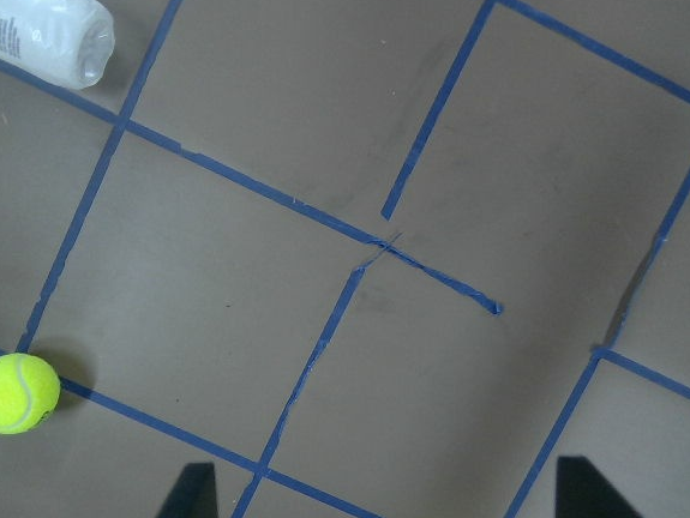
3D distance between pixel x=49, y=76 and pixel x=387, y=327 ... 34.7 centimetres.
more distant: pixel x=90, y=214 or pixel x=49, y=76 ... Pixel x=90, y=214.
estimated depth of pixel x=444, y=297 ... 51.3 centimetres.
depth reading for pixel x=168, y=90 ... 48.7 centimetres.
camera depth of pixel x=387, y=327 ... 51.5 centimetres.
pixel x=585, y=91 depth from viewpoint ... 49.8 centimetres.
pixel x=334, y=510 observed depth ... 53.2 centimetres.
